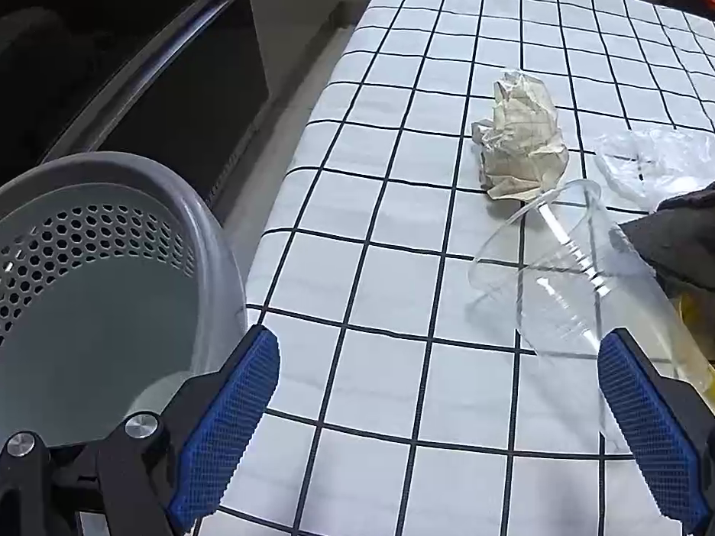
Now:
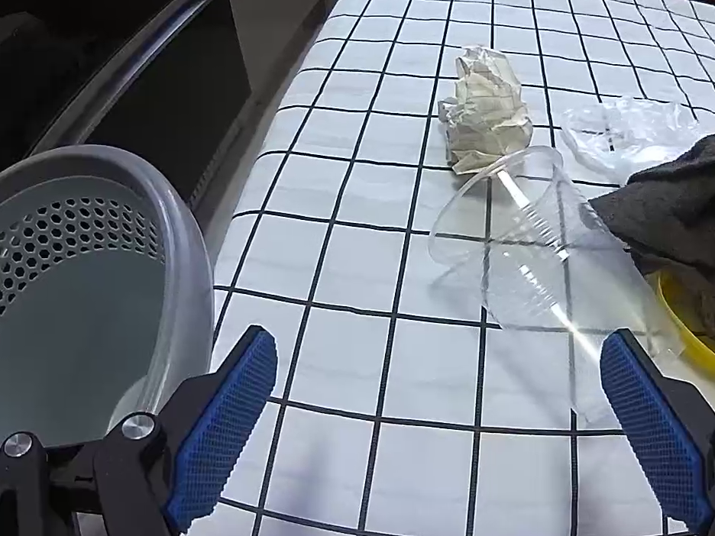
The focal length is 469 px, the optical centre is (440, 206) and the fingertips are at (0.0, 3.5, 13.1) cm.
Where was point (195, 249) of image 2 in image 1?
[226, 264]
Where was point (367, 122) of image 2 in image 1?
[399, 140]
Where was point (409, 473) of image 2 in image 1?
[443, 495]
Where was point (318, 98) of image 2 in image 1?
[348, 113]
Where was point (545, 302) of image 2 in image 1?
[577, 328]
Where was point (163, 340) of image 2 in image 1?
[198, 358]
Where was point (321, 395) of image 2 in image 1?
[357, 418]
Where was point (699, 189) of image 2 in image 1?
out of view
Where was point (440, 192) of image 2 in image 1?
[474, 215]
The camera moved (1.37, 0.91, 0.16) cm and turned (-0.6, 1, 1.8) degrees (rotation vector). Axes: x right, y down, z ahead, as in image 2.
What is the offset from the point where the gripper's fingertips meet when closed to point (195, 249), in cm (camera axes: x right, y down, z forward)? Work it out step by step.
In image 1: (226, 264)
Lens distortion: too large to triangulate
Depth by eye ≈ 19.8 cm
Right of the camera ≈ -11.5 cm
Down from the camera ≈ 2.0 cm
Offset = (right, down, depth) - fingertips = (-11.5, 2.0, 19.8) - (0.0, 3.5, 13.1) = (-11.5, -1.5, 6.7) cm
Between the fingers? no
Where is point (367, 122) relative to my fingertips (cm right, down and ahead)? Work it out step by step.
In image 1: (399, 140)
Lens distortion: small
Corrected for the turn = (399, 140) rotated by (0.6, -1, -1.8) degrees = (389, 136)
Parallax in x = 389 - 367 = 22 px
Pixels from centre = 389 - 440 = -51 px
Depth = (focal length * move right - pixels from centre * move ahead) / parallax = (469 * 1.37 - (-51) * 0.16) / 22 = (642.53 - (-8.16)) / 22 = 650.69 / 22 = 29.6 cm
Right of the camera = (x - centre x) * depth / focal length = (367 - 440) * 29.6 / 469 = -4.6 cm
Down from the camera = (y - centre y) * depth / focal length = (122 - 206) * 29.6 / 469 = -5.3 cm
Offset = (right, down, depth) - fingertips = (-4.6, -5.3, 29.6) - (0.0, 3.5, 13.1) = (-4.6, -8.8, 16.5) cm
Between the fingers? no
